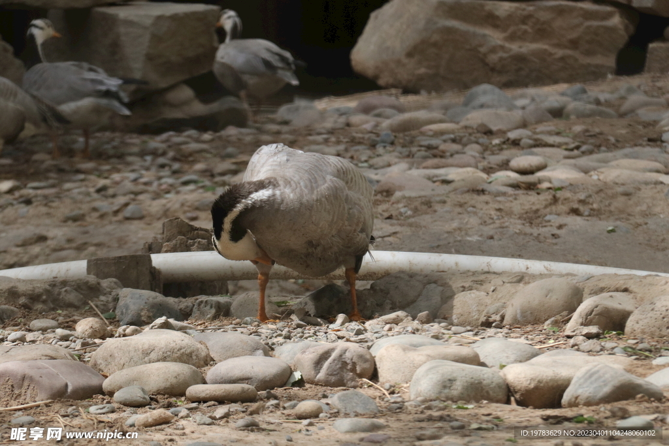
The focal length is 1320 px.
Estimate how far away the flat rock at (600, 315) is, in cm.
643.7
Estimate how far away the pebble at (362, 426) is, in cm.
460.9
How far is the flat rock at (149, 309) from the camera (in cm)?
772.3
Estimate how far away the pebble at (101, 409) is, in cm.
509.8
